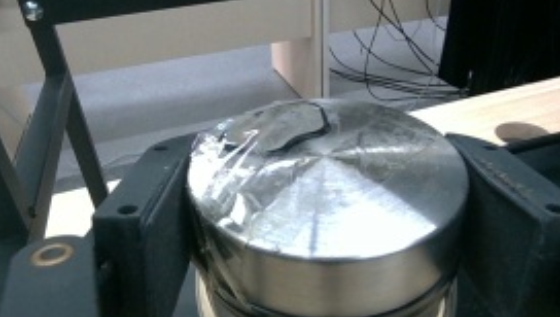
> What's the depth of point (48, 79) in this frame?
8.5 in
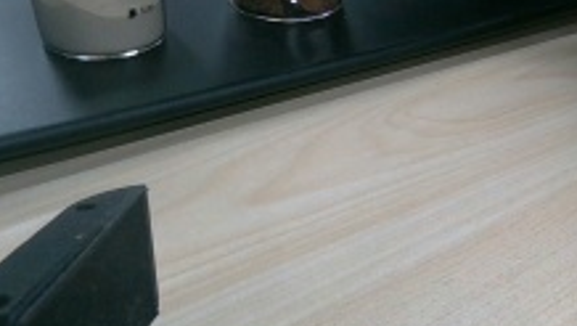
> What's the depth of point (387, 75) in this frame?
10.9 in
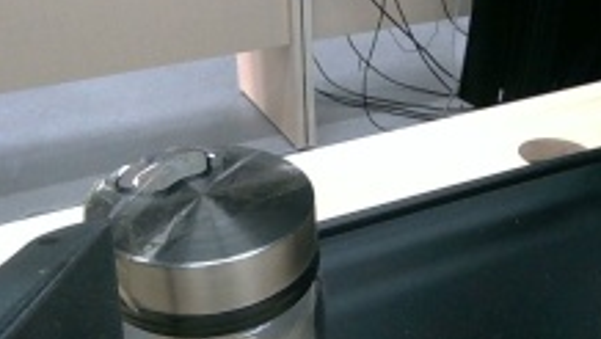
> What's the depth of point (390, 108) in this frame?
78.2 in
